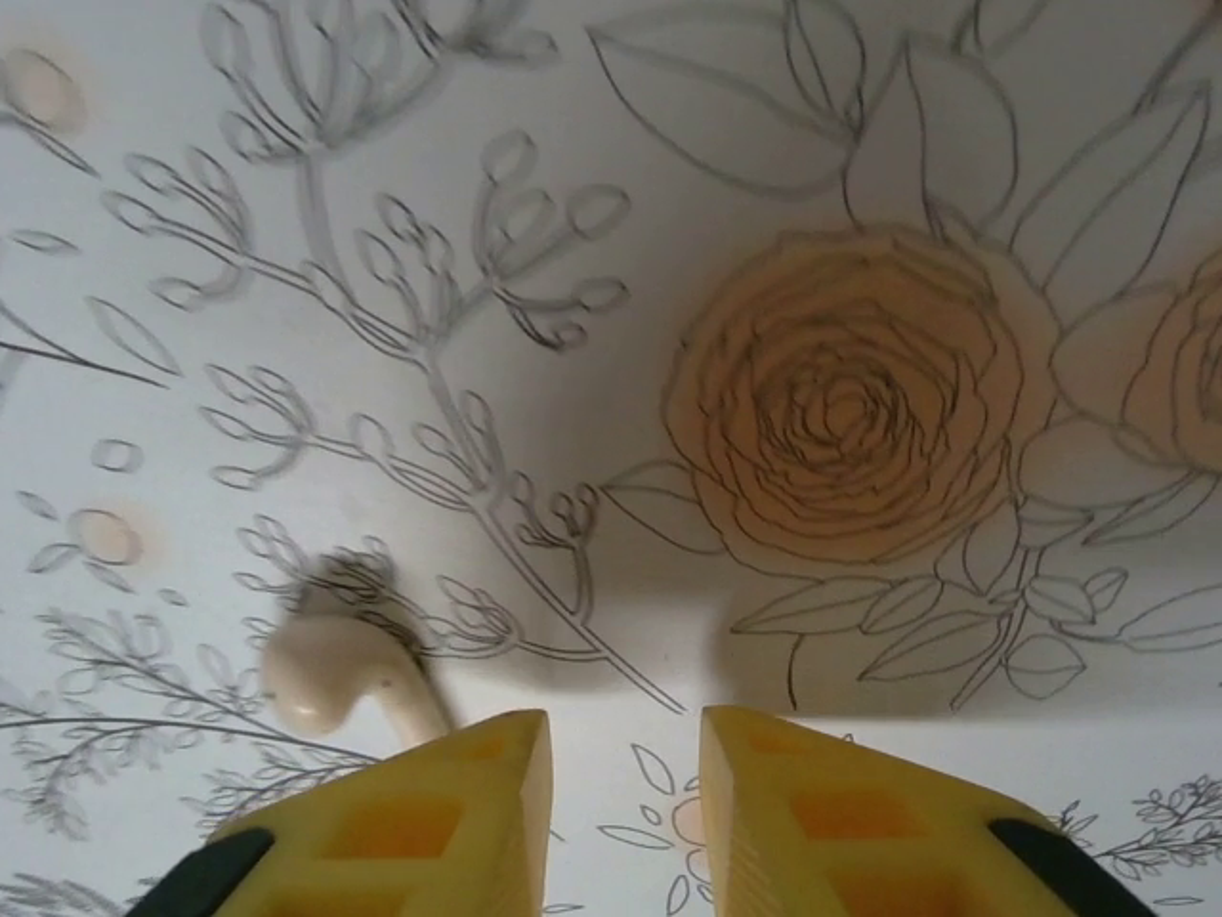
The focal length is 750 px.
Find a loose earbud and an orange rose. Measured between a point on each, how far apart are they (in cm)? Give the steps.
Loose earbud: pixel (331, 673), depth ≈ 9.5 cm
Orange rose: pixel (860, 402), depth ≈ 7.9 cm
Difference in the image plane ≈ 7.1 cm
Depth difference = 9.5 − 7.9 = 1.6 cm
Straight-line distance = √(difference in the image plane² + depth difference²) = √(7.1² + 1.6²) = 7.3 cm
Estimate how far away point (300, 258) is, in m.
0.080
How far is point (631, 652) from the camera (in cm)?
9.7
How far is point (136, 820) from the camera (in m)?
0.126
